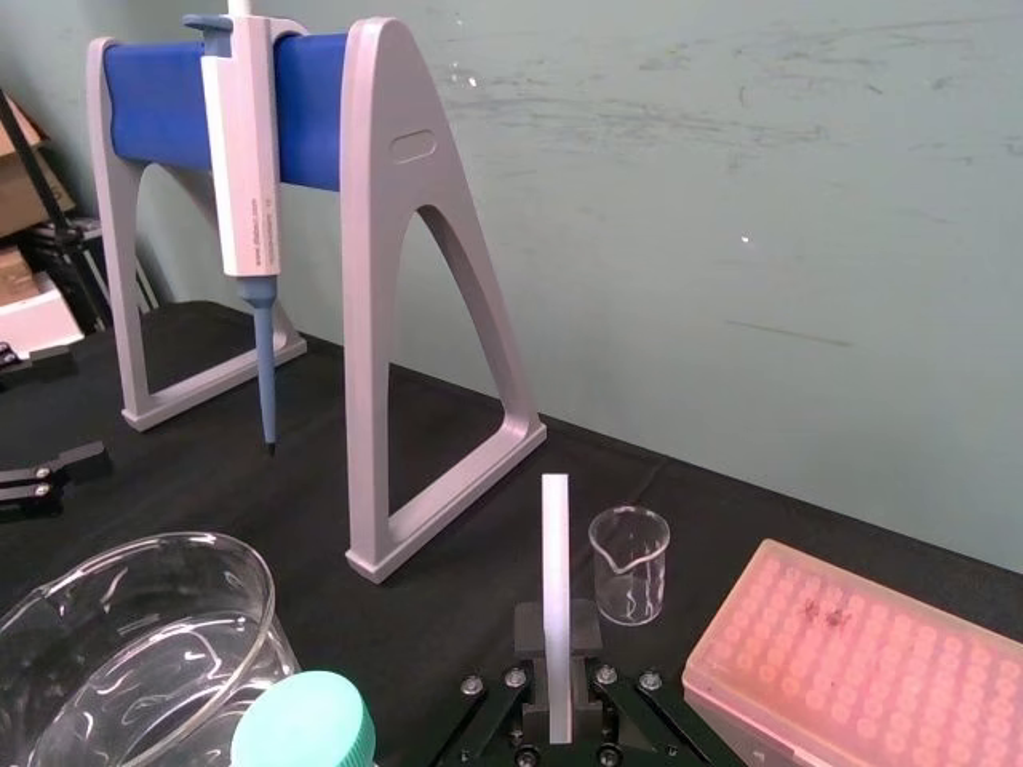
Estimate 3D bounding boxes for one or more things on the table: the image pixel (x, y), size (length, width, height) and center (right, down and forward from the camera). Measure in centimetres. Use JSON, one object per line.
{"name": "small glass beaker", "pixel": [628, 542], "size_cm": [3.9, 3.8, 5.0], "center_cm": [6.0, 9.4, 32.0]}

